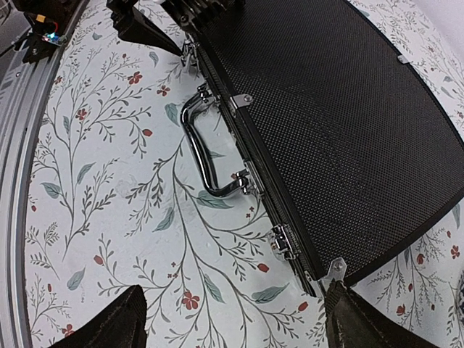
Q: Am I right that the case at (341, 108) is closer to the camera than the surface at (46, 64), or not?
A: Yes.
Q: how far past the surface at (400, 237) is the surface at (377, 299), depth-wise
Use mm. Digits only.
A: 39
Q: Less than 500 mm from the camera: is that where the surface at (107, 219) is?
A: Yes.
Q: Between the surface at (46, 64) and the case at (341, 108), what's the distance? Use mm. Digits only.
A: 407
Q: Identify whichever of the surface at (62, 168) and the surface at (355, 98) lies farther from the camera.
A: surface at (62, 168)
